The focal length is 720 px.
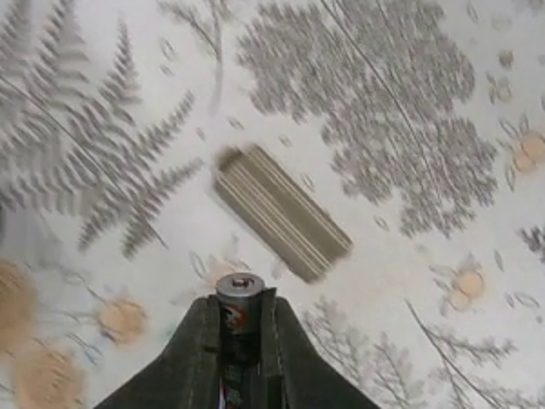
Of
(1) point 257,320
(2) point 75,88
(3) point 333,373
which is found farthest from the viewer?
(2) point 75,88

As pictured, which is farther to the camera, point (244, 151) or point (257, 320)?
point (244, 151)

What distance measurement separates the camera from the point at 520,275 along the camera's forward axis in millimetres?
276

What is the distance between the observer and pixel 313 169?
28.6 centimetres

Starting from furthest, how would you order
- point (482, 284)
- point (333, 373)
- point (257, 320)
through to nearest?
point (482, 284) → point (257, 320) → point (333, 373)

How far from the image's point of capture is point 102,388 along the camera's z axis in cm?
27.6

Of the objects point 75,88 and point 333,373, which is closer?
point 333,373

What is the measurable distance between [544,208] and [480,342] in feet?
0.190

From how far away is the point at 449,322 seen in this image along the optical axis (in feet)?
0.899

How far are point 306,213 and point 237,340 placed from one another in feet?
0.503

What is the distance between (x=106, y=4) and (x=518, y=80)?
0.173 meters

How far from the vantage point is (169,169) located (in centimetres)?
28.9

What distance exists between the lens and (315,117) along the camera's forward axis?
29.0 cm

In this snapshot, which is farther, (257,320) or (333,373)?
(257,320)

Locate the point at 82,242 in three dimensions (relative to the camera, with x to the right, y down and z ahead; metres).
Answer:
(-0.077, 0.015, 0.286)

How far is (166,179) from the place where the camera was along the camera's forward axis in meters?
0.288

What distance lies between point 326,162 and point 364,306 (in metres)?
0.058

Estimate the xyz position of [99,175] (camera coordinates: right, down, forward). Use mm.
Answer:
(-71, -12, 290)

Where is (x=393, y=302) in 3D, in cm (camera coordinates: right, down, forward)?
(4.6, 3.8, 27.6)

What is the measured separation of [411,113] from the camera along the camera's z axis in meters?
0.288

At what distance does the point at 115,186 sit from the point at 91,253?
0.029m

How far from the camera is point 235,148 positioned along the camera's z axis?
28.9 cm

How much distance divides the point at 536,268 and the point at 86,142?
0.609 ft
